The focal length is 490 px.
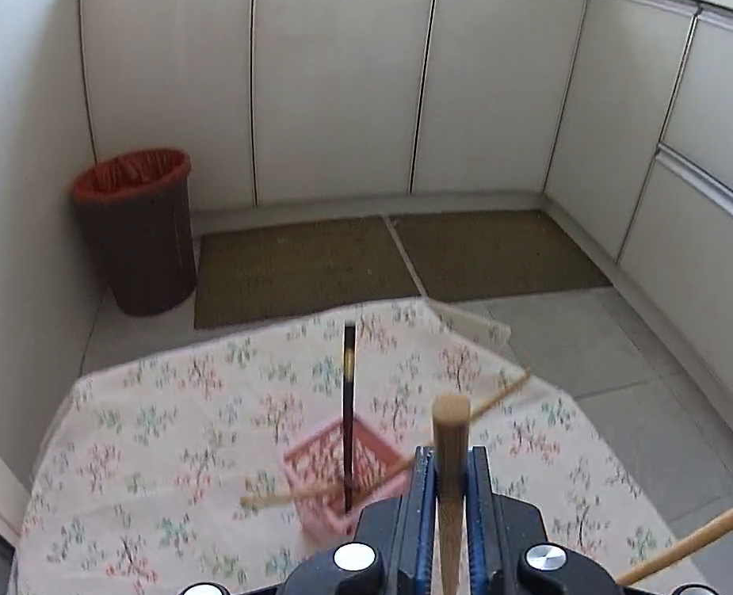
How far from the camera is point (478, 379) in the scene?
0.520m

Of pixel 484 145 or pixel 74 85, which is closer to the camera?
pixel 74 85

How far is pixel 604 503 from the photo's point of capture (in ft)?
1.289

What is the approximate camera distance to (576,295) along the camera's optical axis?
3.603 feet

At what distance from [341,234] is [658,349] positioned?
2.716 ft

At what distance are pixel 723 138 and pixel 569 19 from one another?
55.5 cm

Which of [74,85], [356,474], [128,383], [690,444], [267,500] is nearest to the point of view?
[356,474]

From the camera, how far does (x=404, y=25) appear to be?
99.5 cm

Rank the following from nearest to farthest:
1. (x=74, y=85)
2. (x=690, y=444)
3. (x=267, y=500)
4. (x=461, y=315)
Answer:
(x=267, y=500)
(x=461, y=315)
(x=690, y=444)
(x=74, y=85)

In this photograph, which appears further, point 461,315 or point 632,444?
point 632,444

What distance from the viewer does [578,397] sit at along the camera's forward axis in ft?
2.755

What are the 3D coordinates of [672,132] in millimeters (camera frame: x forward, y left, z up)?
(813, -600, 355)

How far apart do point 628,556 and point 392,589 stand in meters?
0.399

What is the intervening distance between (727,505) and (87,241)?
54.59 inches

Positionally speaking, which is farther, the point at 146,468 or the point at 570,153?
the point at 570,153

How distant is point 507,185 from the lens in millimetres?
1327

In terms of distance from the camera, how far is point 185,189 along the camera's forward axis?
0.949 metres

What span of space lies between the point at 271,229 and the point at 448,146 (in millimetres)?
508

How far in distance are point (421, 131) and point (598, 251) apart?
552 millimetres

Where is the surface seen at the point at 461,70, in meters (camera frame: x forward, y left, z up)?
(1.085, -0.209, 0.558)

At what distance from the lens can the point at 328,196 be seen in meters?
1.256

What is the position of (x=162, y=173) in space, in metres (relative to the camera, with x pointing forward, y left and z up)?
(1.005, 0.463, 0.279)

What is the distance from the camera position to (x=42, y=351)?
0.720 meters
